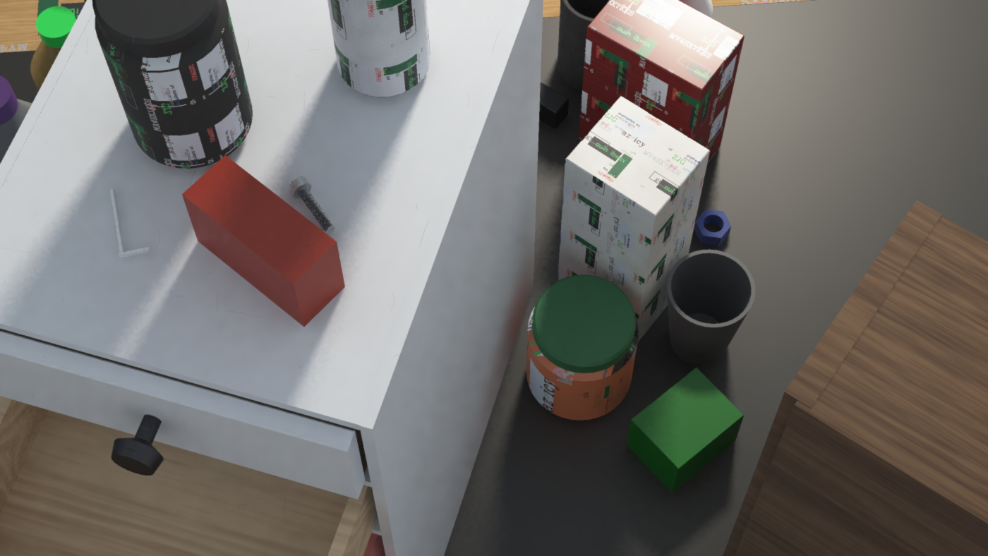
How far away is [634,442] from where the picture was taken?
4.045ft

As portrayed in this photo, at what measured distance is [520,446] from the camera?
1.251 meters

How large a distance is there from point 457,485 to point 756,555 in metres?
0.222

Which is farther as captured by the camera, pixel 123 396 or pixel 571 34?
pixel 571 34

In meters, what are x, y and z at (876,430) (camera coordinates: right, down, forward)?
(0.219, 0.087, 0.918)

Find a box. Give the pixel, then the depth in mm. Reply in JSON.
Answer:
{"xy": [631, 205], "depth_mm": 1118}

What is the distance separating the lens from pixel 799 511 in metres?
1.036

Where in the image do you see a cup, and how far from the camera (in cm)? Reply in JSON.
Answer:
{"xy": [707, 300], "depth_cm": 128.4}

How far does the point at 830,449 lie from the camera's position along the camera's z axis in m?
0.940

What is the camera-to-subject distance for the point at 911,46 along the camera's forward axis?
1430 millimetres

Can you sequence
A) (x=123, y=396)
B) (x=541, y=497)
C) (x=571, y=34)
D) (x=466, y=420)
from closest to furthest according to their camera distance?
1. (x=123, y=396)
2. (x=466, y=420)
3. (x=541, y=497)
4. (x=571, y=34)

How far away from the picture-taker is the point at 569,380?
1.193 metres

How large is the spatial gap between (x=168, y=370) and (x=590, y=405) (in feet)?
1.547

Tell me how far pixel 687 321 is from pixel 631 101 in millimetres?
195

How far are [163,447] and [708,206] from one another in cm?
55.9

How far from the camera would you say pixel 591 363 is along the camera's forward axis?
117.6 cm

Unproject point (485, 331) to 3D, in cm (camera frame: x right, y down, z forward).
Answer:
(-0.6, 3.7, 111.6)

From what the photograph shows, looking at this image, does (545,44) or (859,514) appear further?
(545,44)

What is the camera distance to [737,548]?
115.1cm
